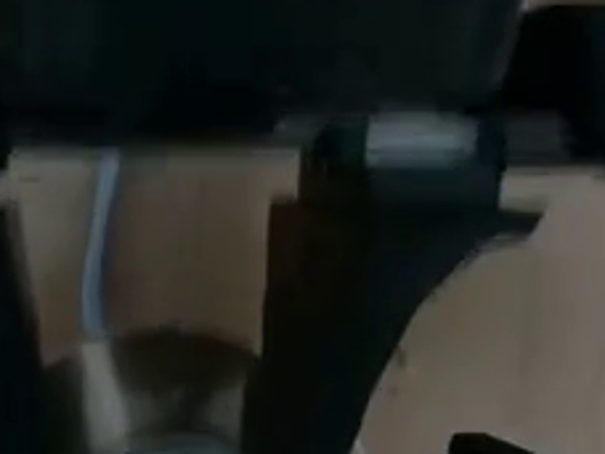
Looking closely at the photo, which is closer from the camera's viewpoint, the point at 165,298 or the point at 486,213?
the point at 486,213

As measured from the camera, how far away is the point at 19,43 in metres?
0.070

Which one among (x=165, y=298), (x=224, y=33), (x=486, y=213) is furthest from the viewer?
(x=165, y=298)

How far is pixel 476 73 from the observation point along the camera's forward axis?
75mm

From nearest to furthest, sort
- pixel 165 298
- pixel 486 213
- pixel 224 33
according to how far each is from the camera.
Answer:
1. pixel 224 33
2. pixel 486 213
3. pixel 165 298

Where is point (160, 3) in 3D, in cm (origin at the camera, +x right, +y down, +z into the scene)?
(-1.1, -1.8, 6.9)

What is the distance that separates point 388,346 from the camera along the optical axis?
139 mm

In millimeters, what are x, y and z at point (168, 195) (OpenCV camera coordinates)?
(-33, -8, 213)

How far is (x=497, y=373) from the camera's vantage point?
0.213 m

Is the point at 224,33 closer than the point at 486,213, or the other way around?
the point at 224,33

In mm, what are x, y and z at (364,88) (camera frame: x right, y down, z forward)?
(5, -11, 74)

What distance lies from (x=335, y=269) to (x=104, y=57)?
7.5 centimetres

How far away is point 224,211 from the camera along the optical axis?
0.703 ft

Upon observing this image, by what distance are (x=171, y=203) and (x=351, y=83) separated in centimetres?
14.3

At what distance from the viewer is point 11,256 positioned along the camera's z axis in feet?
0.394

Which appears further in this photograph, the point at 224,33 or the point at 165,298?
the point at 165,298

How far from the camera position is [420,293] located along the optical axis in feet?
0.455

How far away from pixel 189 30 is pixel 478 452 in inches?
2.38

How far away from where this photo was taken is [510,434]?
209 millimetres

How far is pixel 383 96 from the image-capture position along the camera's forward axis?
0.075 m

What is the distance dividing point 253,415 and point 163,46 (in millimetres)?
88

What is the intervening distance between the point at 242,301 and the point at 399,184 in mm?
86

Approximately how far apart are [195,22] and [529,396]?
16.4 centimetres
